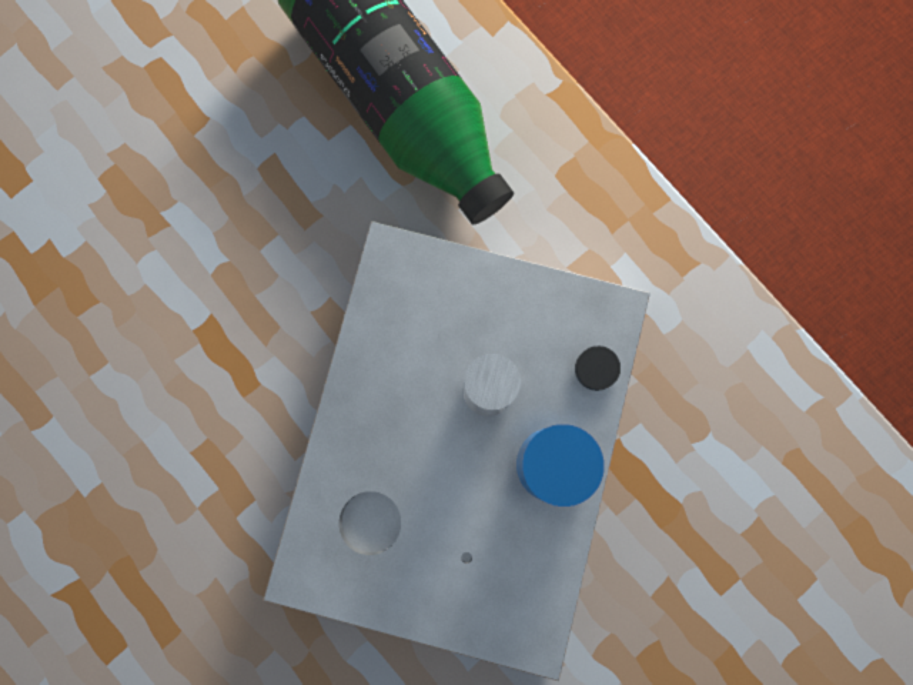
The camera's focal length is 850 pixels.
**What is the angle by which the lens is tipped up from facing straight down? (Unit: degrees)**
8

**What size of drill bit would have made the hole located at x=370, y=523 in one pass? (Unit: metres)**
0.033

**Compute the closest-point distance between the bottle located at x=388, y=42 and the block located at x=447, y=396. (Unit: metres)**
0.015

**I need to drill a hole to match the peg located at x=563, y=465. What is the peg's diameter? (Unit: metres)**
0.039

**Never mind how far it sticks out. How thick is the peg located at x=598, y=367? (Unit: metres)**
0.024

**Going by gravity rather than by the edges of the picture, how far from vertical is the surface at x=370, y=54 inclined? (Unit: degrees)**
71

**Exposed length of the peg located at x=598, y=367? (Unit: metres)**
0.008

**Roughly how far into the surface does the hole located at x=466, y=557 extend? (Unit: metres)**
0.007

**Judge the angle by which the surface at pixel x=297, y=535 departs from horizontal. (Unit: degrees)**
0

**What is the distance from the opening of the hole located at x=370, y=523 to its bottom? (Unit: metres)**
0.013

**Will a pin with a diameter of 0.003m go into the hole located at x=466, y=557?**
yes

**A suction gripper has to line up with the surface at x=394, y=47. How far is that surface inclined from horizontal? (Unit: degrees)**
6

